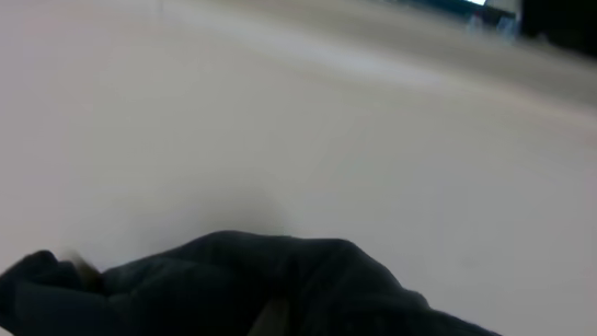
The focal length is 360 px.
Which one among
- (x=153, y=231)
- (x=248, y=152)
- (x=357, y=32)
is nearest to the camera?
(x=357, y=32)

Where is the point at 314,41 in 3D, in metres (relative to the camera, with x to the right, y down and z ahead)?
(0.007, -0.051, 0.144)

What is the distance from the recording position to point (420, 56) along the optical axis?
14.3 cm

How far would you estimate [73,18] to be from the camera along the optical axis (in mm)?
150

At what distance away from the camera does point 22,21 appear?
15.2cm

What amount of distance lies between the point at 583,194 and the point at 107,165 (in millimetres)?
219

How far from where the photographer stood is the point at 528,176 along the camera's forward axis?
150mm

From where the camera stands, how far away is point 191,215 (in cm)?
18.2

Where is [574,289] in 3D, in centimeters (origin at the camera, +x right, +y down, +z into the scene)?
(13.5, 6.0, 16.9)

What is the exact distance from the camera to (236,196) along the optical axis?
174 mm

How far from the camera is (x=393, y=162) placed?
15.6cm

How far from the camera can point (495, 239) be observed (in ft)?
0.54

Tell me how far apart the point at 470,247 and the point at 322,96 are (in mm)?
101

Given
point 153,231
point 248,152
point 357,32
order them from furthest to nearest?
point 153,231
point 248,152
point 357,32

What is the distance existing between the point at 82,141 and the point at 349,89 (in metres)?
0.13

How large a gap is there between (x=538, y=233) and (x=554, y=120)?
0.175 feet

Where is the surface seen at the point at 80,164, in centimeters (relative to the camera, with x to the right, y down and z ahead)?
(-10.8, -0.2, 17.8)

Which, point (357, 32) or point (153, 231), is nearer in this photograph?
point (357, 32)

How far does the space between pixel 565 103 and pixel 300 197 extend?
118 millimetres

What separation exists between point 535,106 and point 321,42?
3.55 inches

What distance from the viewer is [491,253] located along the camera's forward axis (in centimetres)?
16.7

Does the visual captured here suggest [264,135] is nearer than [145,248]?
Yes
